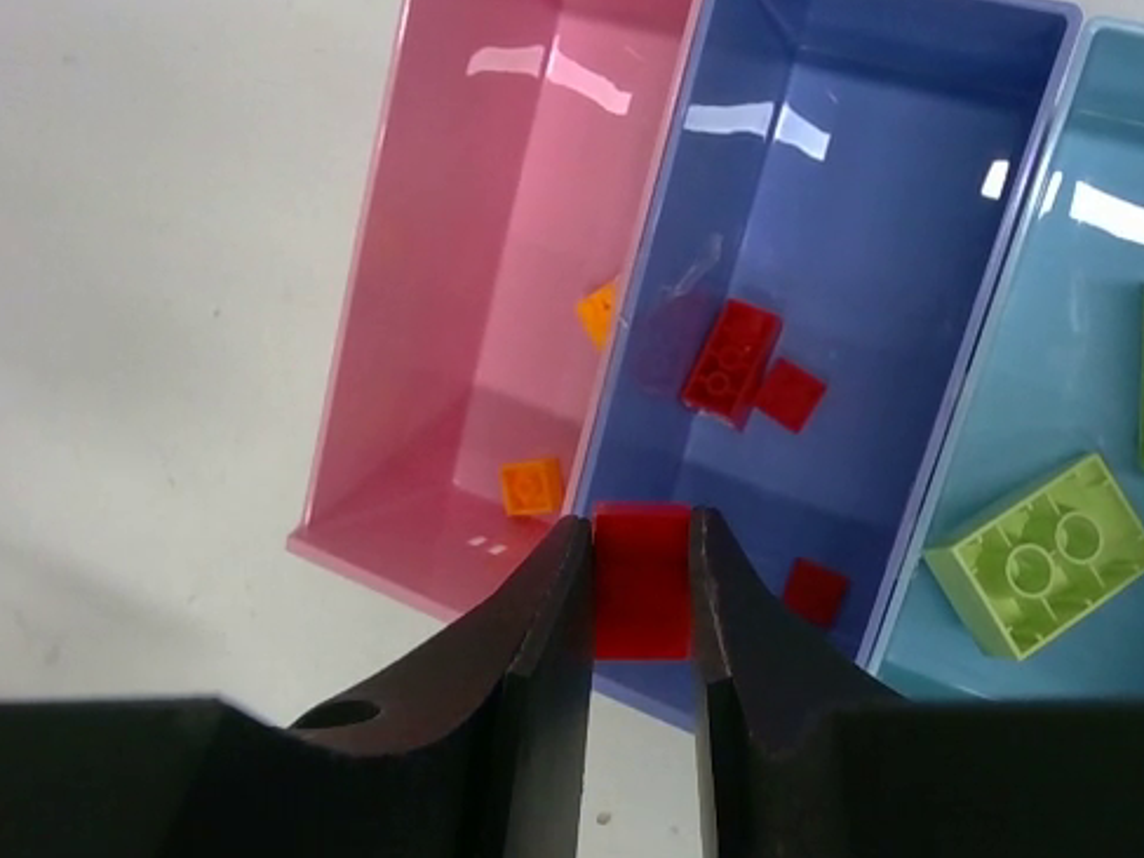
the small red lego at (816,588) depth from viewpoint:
26.8cm
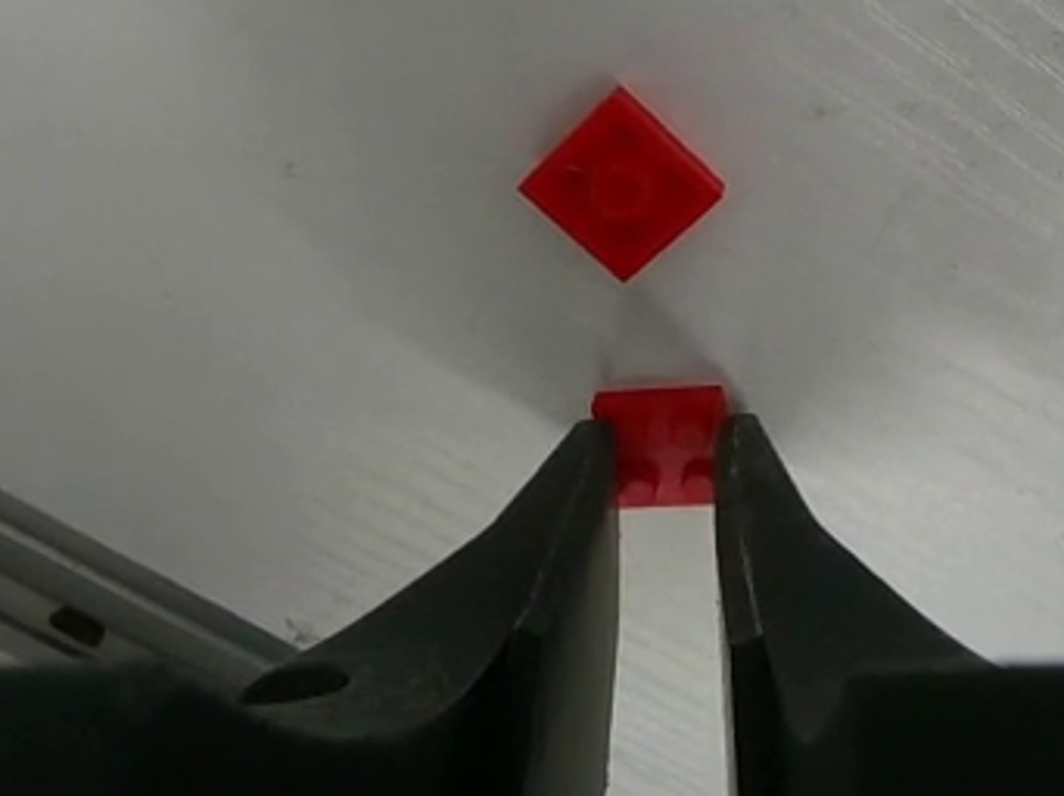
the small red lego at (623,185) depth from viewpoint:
13.3cm
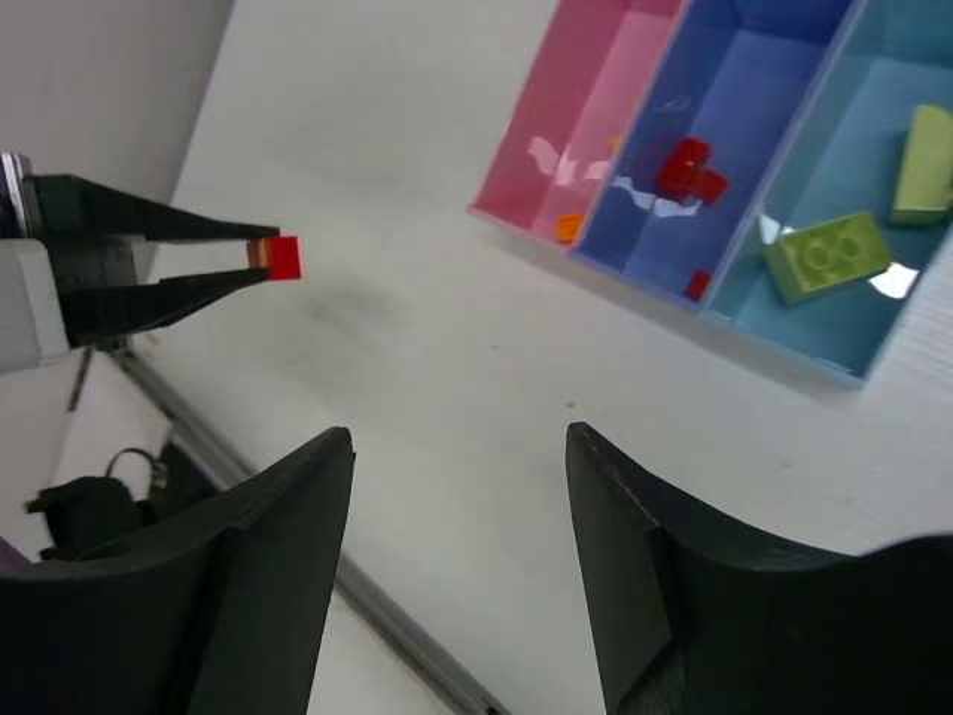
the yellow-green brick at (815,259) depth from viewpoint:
29.6cm
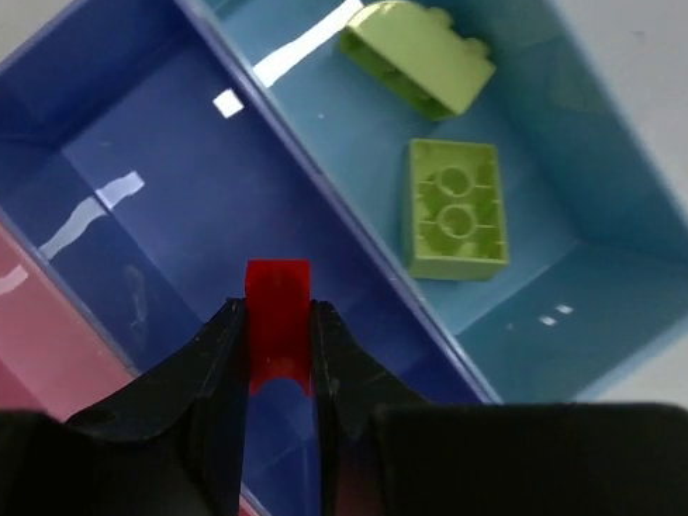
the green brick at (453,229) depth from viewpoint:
19.3cm
